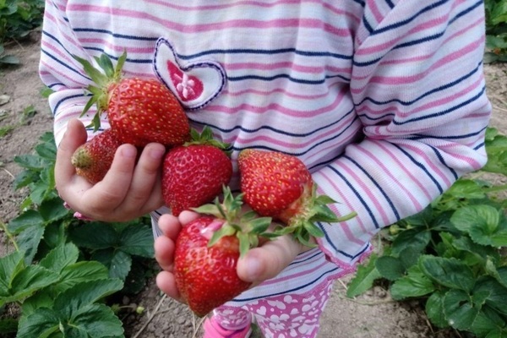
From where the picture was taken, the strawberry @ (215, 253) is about thirty-nine centimetres away.
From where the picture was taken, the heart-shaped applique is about forty-five centimetres away.
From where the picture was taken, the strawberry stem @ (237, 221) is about thirty-nine centimetres away.
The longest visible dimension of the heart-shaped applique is four centimetres.
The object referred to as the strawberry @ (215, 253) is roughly six centimetres long.
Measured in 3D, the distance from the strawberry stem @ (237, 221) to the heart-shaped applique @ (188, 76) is ten centimetres.
